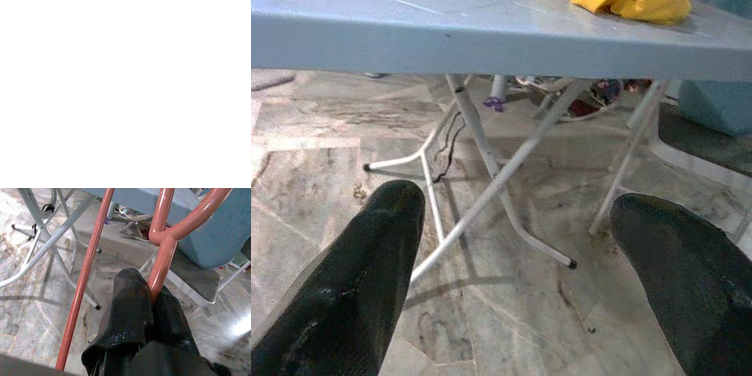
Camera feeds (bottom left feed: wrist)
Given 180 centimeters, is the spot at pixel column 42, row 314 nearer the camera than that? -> Yes.
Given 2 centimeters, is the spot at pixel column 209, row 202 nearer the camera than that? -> No.
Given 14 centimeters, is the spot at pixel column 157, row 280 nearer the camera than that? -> Yes.
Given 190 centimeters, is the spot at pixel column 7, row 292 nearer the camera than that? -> Yes.
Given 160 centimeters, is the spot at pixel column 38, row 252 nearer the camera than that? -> Yes.
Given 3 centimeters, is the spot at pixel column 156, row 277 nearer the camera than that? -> No.
